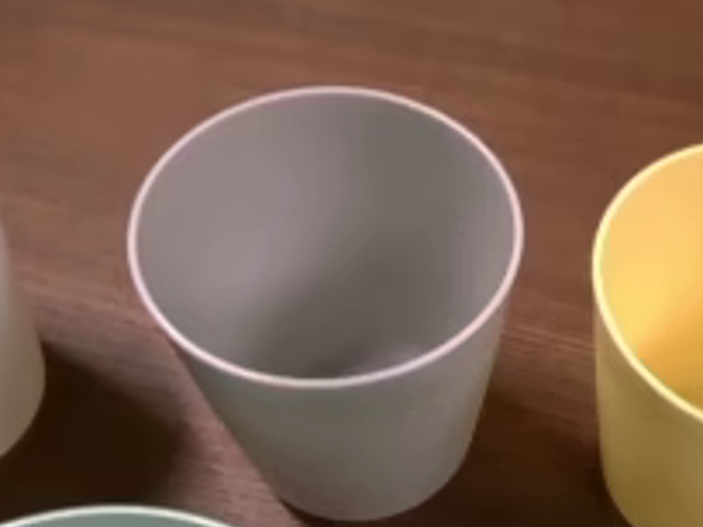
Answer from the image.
Question: Is the spot at pixel (149, 215) nearer than 10 centimetres to the camera or not?
Answer: no

Question: How far away from the viewer does the spot at pixel (198, 8) sit (centimetres)?
Answer: approx. 40.7 centimetres

Question: What is the depth value of the spot at pixel (329, 211) (centimetres)?
Answer: approx. 27.5 centimetres

